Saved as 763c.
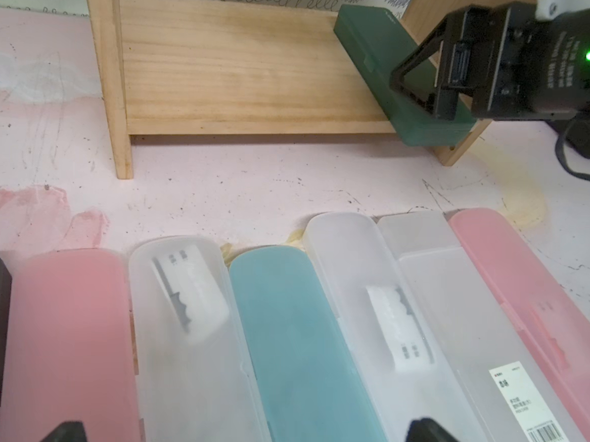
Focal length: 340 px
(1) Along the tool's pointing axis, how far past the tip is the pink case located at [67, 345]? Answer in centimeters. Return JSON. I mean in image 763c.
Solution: {"estimate_cm": 11.0}
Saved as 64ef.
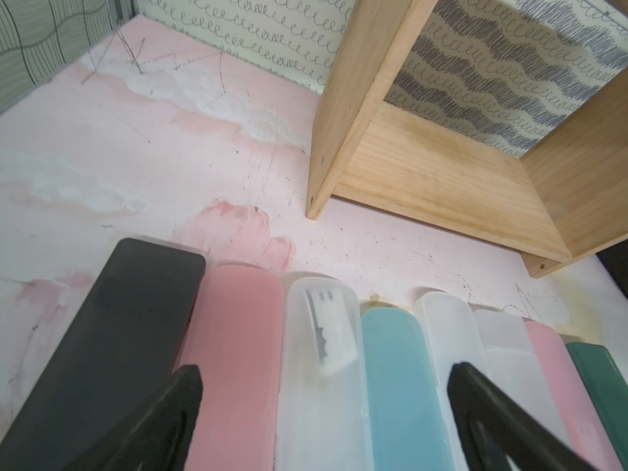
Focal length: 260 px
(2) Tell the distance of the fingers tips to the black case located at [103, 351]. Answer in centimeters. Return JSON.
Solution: {"estimate_cm": 17.1}
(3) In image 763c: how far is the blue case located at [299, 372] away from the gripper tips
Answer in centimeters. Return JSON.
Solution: {"estimate_cm": 15.8}
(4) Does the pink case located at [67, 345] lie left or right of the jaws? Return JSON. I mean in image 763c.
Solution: {"estimate": "left"}
